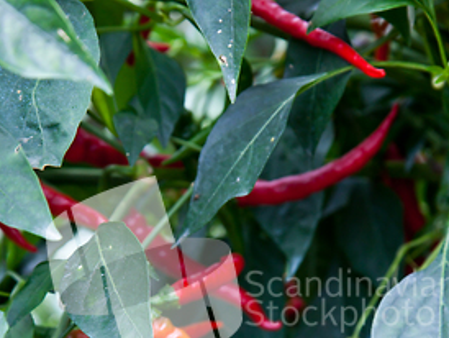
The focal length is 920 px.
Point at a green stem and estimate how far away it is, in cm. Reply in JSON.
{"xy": [166, 217], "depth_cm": 34.1}
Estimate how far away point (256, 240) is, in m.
0.44
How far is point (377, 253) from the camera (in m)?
0.42
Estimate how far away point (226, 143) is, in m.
0.33
